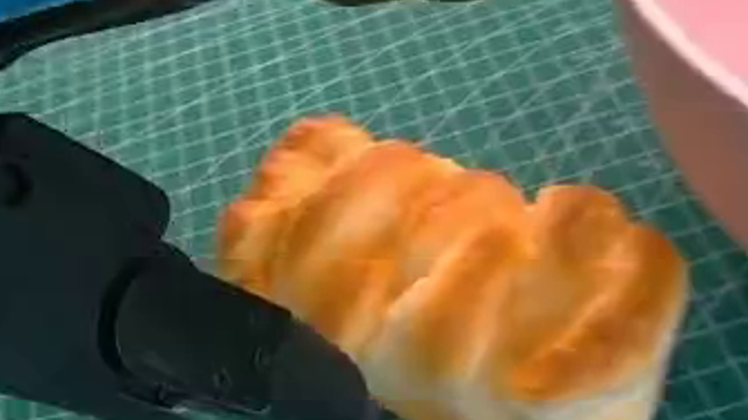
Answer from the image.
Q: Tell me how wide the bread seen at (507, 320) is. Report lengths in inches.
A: 2.3 in
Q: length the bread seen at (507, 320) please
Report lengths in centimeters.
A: 10.3 cm
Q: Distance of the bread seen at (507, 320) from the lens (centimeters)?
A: 17.7 cm
